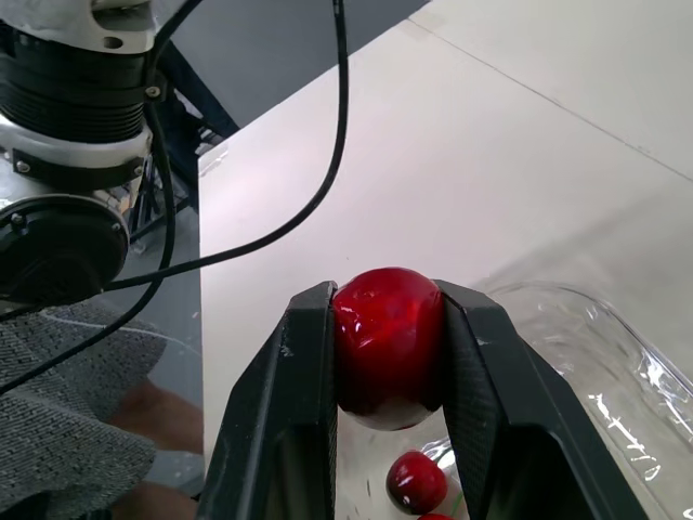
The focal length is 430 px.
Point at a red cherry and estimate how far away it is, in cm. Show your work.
Position in the image: (388, 311)
Edge pixels: (388, 268), (388, 429)
Span in pixels = 429 − 268 = 161 px
Actual span ≈ 3.2 cm
Depth = focal length × actual span / span in pixels = 430 × 3.2 / 161 = 8.5 cm
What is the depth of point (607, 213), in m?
0.289
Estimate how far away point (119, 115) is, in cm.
18.9
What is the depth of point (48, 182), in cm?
18.6
